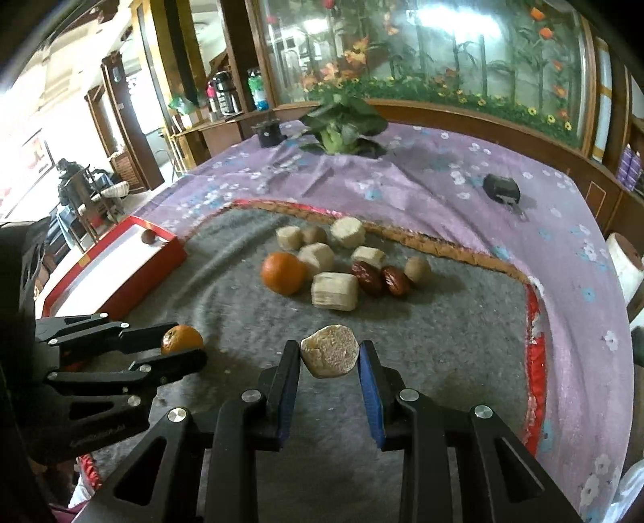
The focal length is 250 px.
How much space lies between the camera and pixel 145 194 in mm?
2793

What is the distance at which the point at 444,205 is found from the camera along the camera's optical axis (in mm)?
241

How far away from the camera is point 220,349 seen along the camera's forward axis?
17.7 cm

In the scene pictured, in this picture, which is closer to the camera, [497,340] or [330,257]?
[497,340]

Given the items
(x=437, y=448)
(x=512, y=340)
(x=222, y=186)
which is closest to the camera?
(x=437, y=448)

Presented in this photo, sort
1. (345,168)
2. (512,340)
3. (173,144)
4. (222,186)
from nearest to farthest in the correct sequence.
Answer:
(512,340) → (345,168) → (222,186) → (173,144)

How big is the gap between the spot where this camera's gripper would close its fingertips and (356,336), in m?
0.048

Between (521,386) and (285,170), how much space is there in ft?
1.403

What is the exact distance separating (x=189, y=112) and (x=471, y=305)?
2.228 m

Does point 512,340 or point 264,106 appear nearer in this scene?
point 512,340

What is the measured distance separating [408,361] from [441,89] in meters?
1.307

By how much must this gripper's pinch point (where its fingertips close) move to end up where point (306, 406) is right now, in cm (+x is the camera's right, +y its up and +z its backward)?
(-1.3, -4.0, -1.4)

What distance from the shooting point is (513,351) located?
13.8 centimetres

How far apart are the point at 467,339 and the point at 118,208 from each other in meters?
3.943

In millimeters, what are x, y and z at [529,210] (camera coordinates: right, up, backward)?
(287, 106, -247)

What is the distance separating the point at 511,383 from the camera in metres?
0.124

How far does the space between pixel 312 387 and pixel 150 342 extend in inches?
4.87

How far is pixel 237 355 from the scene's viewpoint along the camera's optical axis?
0.173 meters

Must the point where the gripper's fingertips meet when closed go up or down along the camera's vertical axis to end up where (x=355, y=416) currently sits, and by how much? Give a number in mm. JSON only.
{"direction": "down", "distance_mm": 43}

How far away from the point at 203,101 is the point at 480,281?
2.312 m

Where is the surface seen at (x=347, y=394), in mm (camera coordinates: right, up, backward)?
(14, -68, -146)

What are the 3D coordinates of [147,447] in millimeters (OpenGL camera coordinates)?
(-51, -46, -46)

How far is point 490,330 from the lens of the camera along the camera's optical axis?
0.153 meters

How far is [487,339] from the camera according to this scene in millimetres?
150

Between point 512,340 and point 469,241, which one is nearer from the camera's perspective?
point 512,340

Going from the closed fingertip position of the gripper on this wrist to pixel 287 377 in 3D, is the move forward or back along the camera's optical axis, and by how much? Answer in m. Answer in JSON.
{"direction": "back", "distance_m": 0.039}

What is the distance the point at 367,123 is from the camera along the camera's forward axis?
0.333 metres
